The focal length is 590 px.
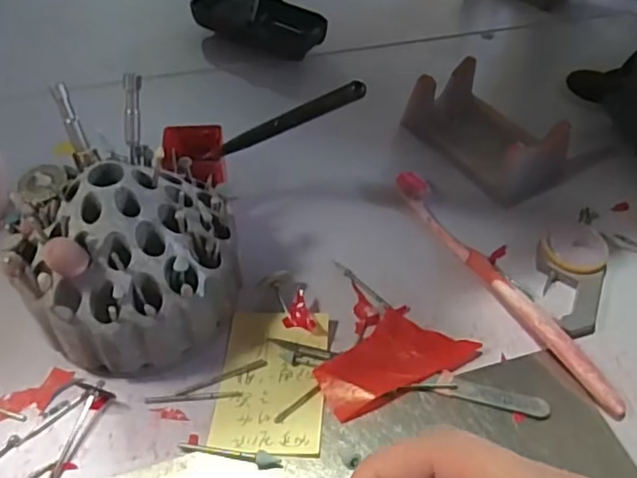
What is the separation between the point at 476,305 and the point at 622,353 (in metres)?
0.080

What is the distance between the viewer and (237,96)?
45.6 cm

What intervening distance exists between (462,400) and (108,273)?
0.173 m

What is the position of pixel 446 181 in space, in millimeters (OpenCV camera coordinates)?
(86, -38, 389)

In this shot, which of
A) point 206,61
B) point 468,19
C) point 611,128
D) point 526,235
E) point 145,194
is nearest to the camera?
point 145,194

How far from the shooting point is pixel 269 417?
279 mm

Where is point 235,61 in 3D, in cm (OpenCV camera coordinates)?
(-6.7, -14.5, 48.2)

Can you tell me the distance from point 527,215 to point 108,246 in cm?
25.1

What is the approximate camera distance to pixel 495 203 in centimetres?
37.7

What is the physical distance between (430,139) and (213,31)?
218mm

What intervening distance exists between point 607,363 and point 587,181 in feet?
0.466

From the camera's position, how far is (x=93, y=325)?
0.850 ft

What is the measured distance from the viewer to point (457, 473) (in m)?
0.174

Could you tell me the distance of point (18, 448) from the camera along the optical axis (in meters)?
0.269

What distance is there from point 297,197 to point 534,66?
10.34 inches

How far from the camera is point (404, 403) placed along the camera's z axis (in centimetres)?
28.4

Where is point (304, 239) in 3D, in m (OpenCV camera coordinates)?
(-0.008, 0.000, 0.354)

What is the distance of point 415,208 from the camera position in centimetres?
36.8

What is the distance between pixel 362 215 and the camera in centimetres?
36.9

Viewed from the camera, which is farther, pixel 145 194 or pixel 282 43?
pixel 282 43

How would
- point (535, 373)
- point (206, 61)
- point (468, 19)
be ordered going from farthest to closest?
point (468, 19)
point (206, 61)
point (535, 373)

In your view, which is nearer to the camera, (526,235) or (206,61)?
(526,235)
